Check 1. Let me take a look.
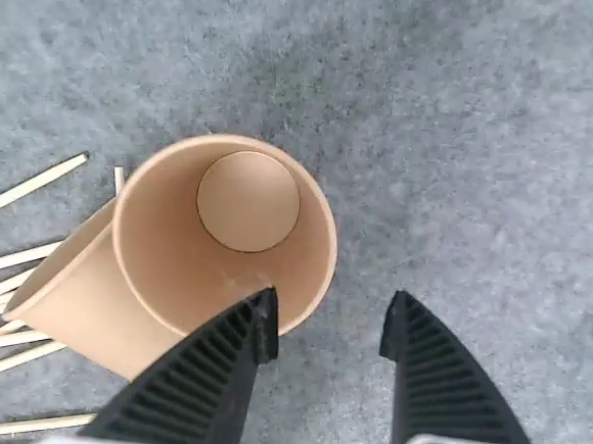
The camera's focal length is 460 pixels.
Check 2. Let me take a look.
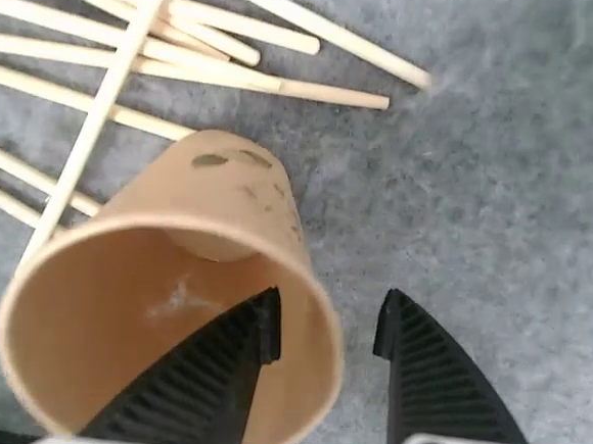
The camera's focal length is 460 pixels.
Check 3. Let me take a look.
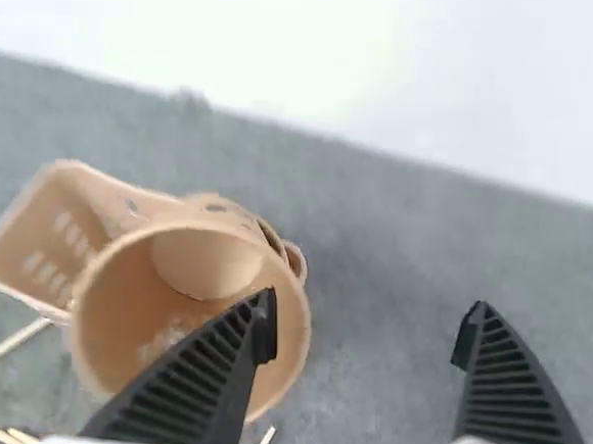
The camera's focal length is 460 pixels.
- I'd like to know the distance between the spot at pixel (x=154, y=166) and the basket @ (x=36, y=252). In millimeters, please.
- approx. 191 mm
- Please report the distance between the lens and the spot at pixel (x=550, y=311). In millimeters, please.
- approx. 417 mm
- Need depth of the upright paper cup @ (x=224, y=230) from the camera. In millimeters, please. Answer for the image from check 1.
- approx. 244 mm
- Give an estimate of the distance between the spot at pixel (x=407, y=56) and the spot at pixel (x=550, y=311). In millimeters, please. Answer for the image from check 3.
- approx. 267 mm
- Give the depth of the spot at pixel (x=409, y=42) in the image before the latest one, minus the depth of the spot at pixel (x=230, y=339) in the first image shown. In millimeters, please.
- 54 mm
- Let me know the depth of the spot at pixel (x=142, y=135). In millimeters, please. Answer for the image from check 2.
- approx. 176 mm
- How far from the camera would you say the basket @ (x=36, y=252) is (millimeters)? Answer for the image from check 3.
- approx. 277 mm
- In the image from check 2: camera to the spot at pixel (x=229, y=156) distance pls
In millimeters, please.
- approx. 142 mm
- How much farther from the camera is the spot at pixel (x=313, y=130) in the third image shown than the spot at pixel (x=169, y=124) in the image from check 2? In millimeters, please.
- 334 mm
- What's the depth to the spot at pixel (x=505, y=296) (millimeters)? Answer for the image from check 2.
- approx. 196 mm
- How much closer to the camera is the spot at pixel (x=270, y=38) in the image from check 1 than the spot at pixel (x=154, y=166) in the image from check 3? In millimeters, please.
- 224 mm
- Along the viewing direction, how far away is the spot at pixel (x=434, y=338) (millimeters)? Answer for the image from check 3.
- approx. 394 mm
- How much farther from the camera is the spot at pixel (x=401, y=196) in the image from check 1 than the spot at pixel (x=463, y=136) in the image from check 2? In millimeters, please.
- 69 mm
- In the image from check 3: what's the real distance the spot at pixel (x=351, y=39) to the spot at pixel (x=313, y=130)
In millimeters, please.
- approx. 120 mm
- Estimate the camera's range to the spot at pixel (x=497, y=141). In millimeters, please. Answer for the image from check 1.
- approx. 236 mm
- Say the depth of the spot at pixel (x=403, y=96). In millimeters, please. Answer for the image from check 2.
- approx. 169 mm
